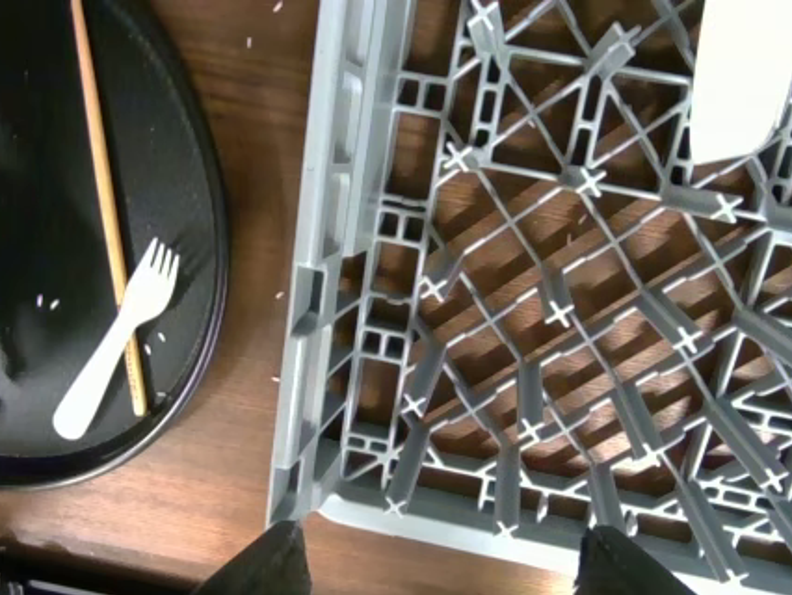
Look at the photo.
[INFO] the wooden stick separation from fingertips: 0.34 metres
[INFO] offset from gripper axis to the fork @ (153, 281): Left 0.17 metres and down 0.05 metres
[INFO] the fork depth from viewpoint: 0.36 metres
